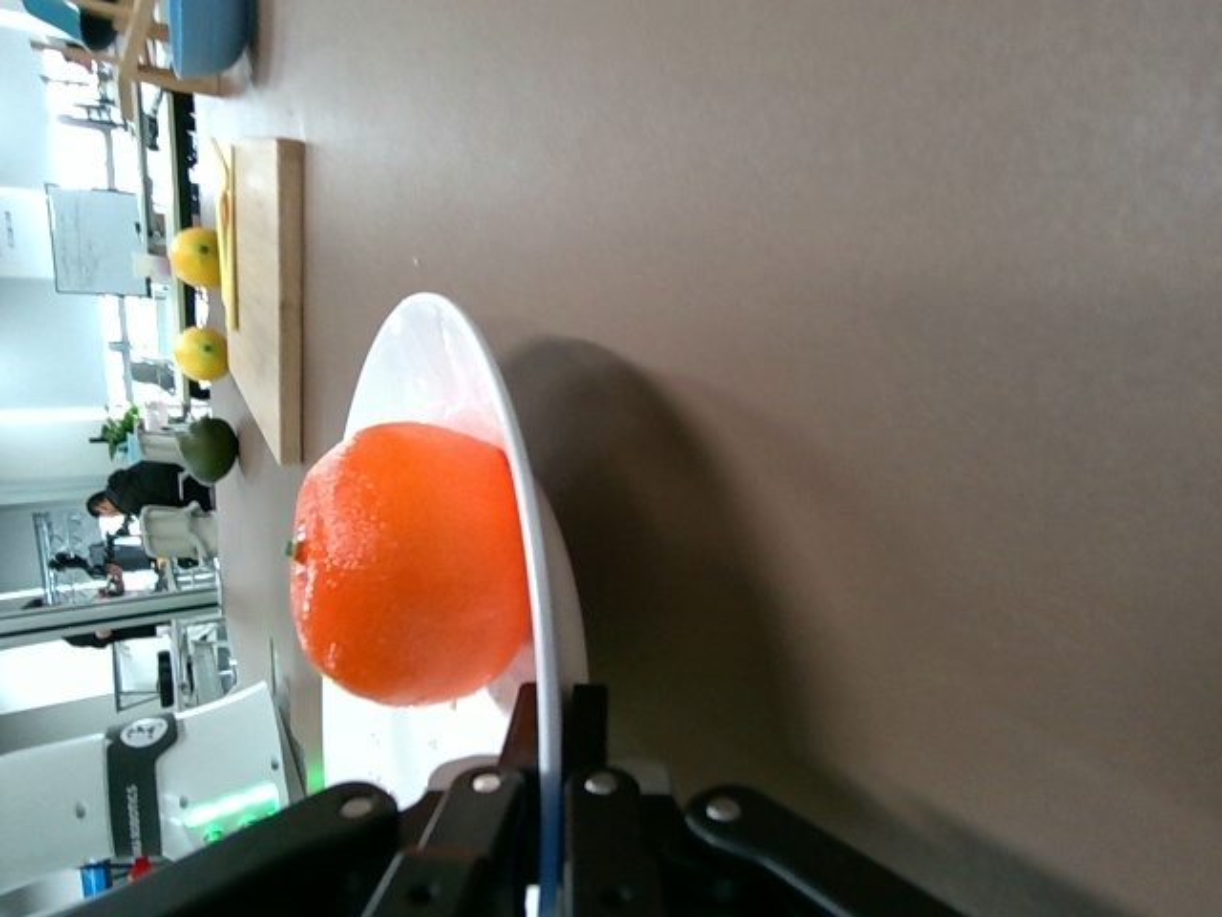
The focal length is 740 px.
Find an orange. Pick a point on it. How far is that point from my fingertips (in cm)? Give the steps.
Where the fingertips would meet: at (567, 731), depth ~ 16.4 cm
Orange: at (409, 564), depth ~ 15.7 cm
Forward = object depth - fingertip depth = 15.7 - 16.4 = -0.7 cm
Right of the fingertips ~ -3.3 cm
Down from the fingertips ~ -3.8 cm
Straight-line distance = sqrt(forward**2 + right**2 + down**2) = sqrt((-0.7)**2 + (-3.3)**2 + (-3.8)**2) = 5.1 cm
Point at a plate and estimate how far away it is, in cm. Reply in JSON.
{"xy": [430, 371], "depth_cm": 22.2}
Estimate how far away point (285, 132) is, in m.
0.552
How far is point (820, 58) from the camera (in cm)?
13.2
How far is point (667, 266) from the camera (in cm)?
17.3
